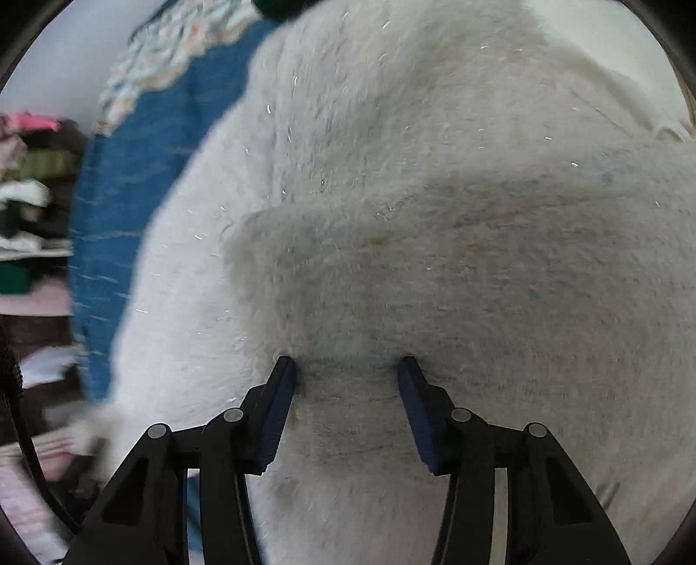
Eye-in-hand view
Could you estimate how far the spot at column 239, row 379 is from the camera?
12.2 centimetres

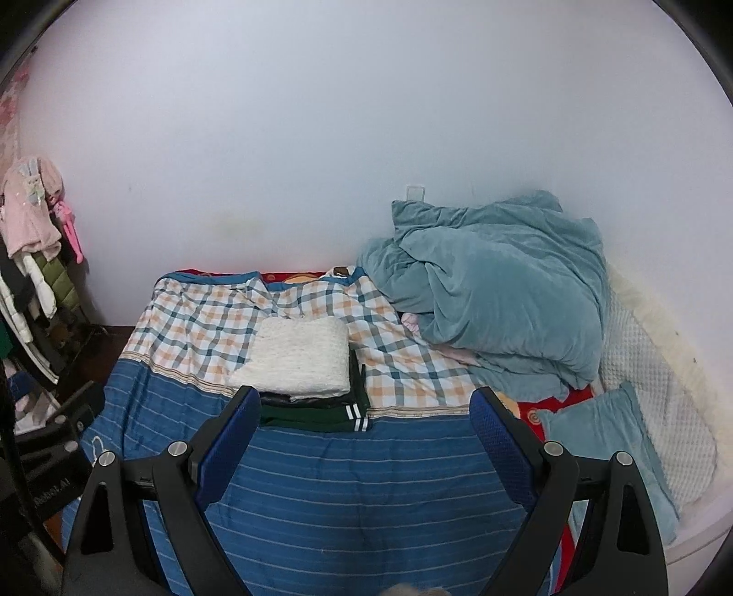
Could you estimate how far the spot at column 462, row 299 is from the camera?
83.2 centimetres

